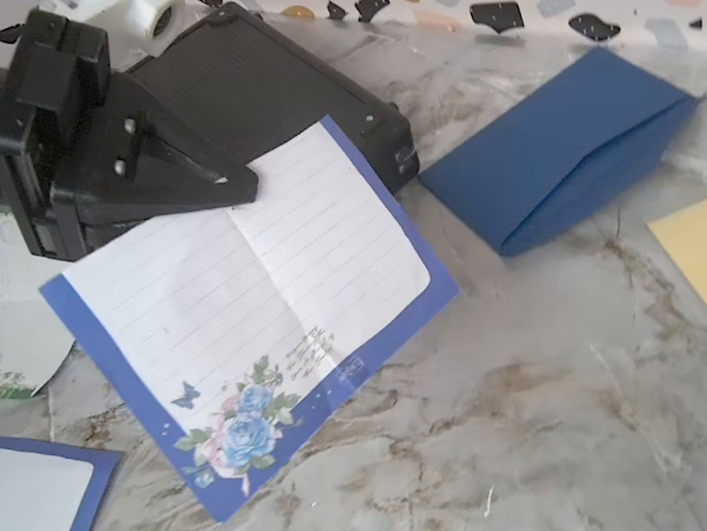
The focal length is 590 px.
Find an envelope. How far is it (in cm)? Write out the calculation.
Location: (582, 138)
Endpoints: (466, 223), (662, 80)
Apparent span = sqrt((662 - 466)^2 + (223 - 80)^2) = 243 px
Real span ≈ 21.4 cm
Depth = focal length * real span / apparent span = 590 * 21.4 / 243 = 52.0 cm
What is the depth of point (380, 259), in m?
0.309
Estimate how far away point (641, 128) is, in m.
0.490
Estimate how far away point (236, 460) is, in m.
0.256
